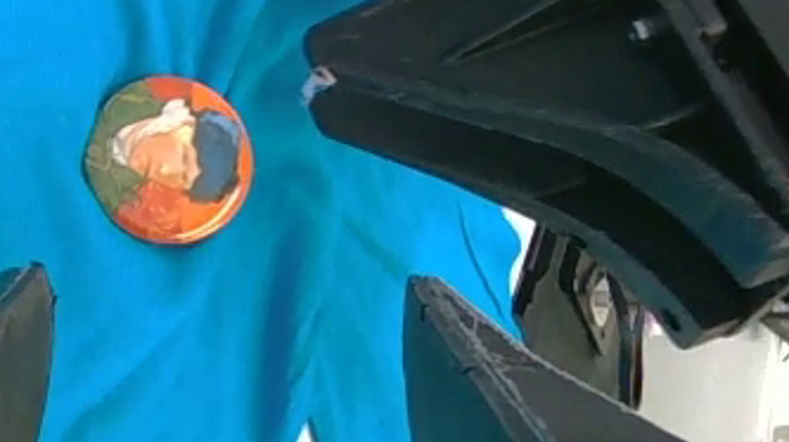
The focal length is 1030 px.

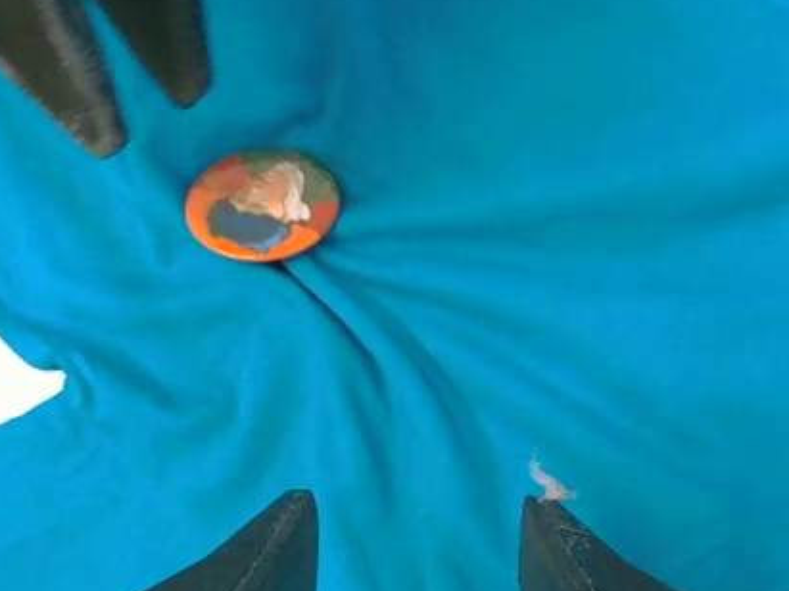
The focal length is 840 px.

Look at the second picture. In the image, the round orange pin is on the left.
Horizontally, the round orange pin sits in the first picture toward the left.
